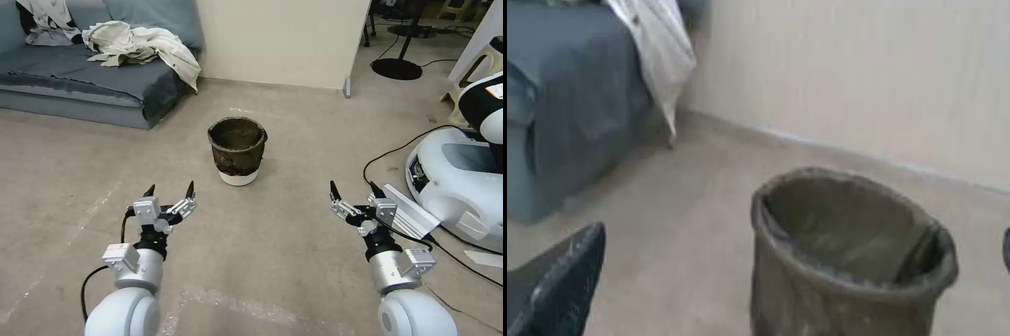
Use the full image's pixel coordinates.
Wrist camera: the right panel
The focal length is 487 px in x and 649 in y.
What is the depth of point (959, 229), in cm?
126.7
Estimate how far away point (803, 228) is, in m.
0.705
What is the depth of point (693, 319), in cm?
85.1
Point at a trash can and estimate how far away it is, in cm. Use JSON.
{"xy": [845, 320], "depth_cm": 52.2}
